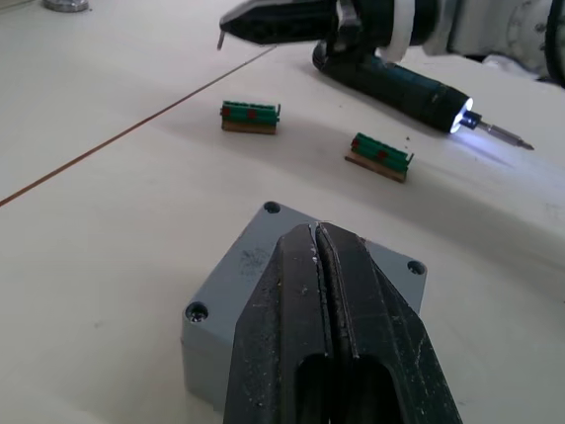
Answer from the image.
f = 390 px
Question: The electric screwdriver located at x=401, y=80 — depth?
A. 381 mm B. 209 mm C. 694 mm
Answer: A.

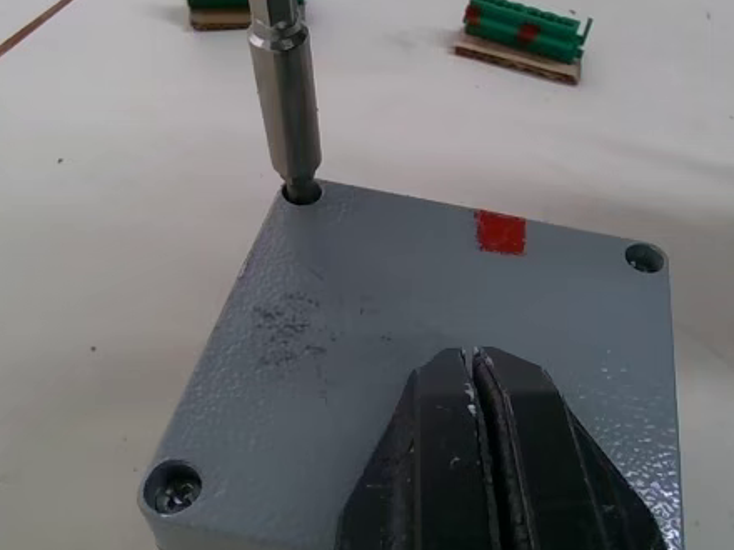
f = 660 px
Question: The speckled grey lid located at x=424, y=352 — depth?
A. 914 mm B. 218 mm C. 447 mm D. 107 mm
Answer: D.

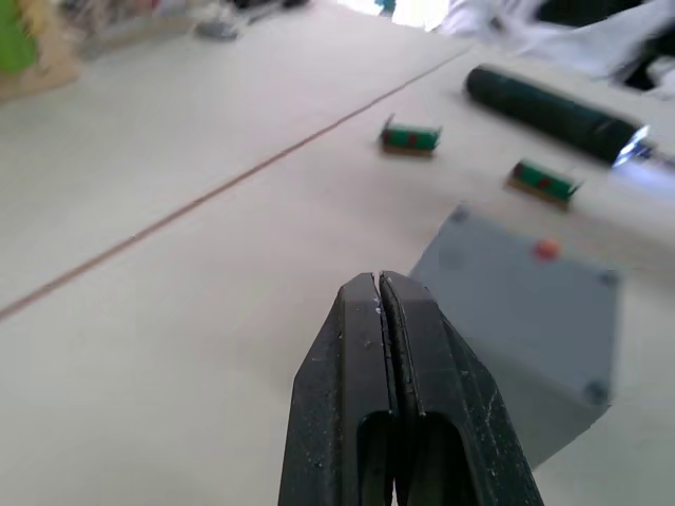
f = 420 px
Question: The electric screwdriver located at x=559, y=115 — depth?
A. 176 mm B. 385 mm
Answer: B.

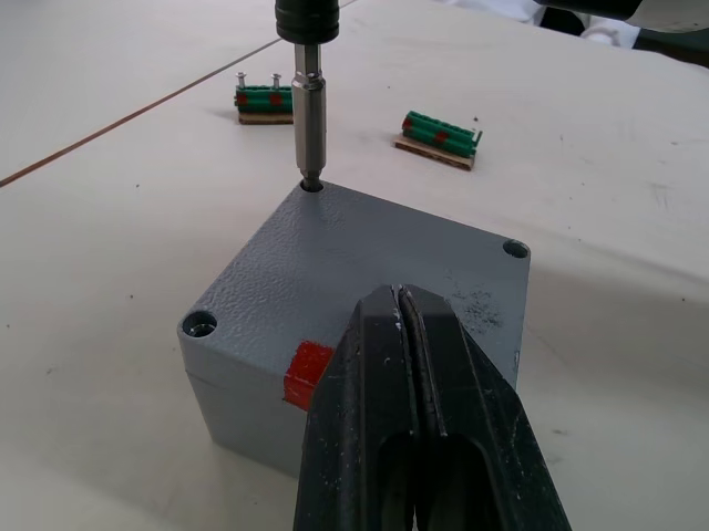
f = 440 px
Question: The box located at x=321, y=277 — depth?
A. 117 mm B. 243 mm
Answer: A.

